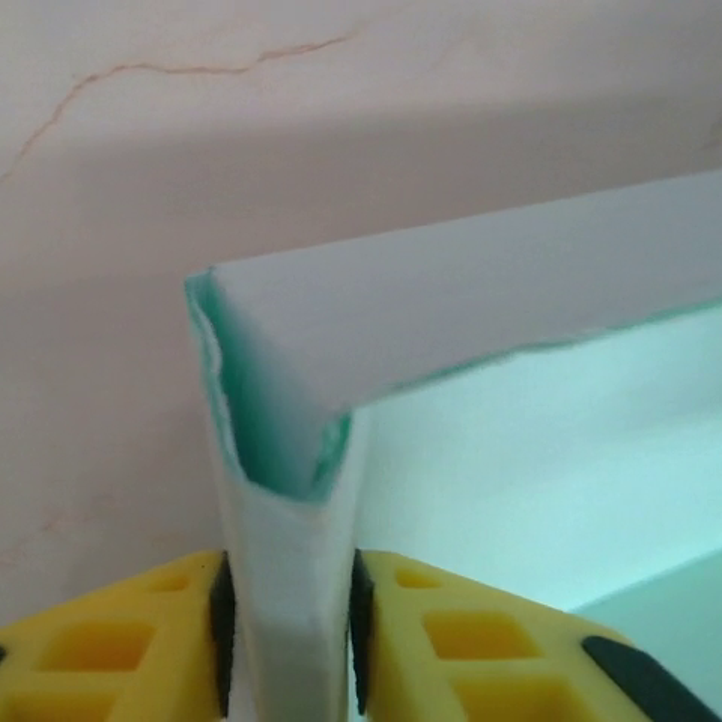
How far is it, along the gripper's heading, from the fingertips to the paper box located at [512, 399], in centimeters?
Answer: 5.6
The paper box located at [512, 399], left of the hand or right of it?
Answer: right
